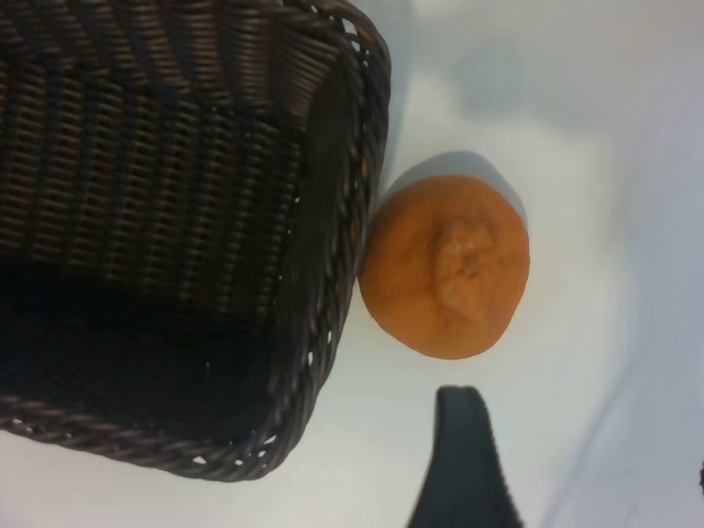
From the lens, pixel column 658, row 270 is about 35 centimetres away.
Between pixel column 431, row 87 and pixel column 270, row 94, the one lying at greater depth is pixel column 431, row 87.
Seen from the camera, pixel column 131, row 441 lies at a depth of 22 centimetres.
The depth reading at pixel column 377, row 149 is 22 centimetres.
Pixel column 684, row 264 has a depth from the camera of 35 centimetres.
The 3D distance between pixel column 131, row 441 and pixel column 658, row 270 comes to 31 centimetres.
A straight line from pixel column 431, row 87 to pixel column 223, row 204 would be 14 centimetres long.
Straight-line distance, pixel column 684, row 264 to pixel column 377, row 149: 24 centimetres.
